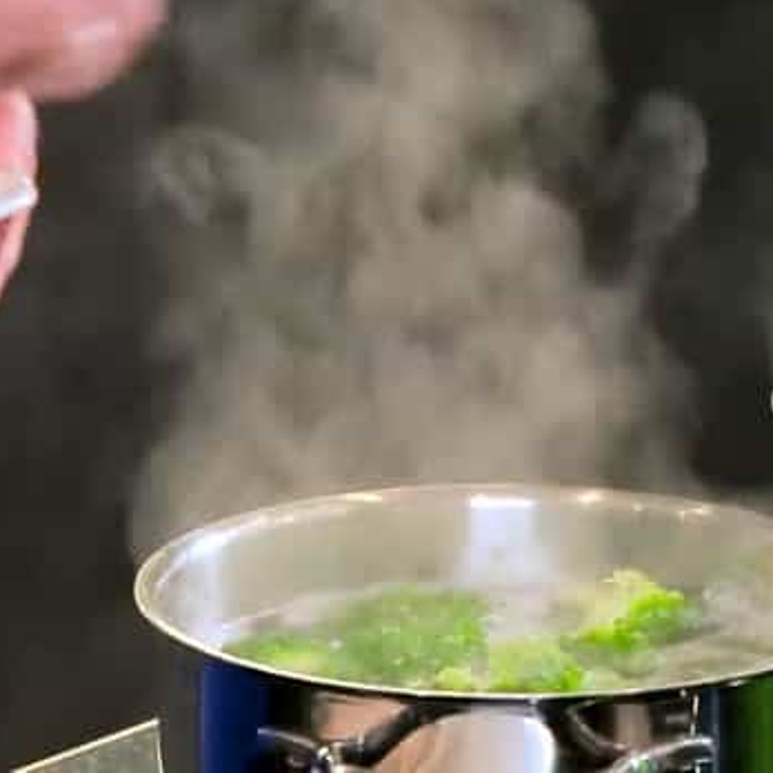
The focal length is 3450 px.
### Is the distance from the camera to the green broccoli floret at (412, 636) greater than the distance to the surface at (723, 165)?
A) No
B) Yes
A

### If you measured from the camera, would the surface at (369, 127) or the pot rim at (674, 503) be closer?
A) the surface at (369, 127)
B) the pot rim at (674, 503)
B

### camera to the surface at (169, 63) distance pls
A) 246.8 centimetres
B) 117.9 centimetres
B

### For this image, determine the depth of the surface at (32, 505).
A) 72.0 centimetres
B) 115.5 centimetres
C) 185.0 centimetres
B

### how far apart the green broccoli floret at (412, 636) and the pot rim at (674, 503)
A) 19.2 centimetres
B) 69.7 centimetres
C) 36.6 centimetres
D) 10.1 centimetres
D

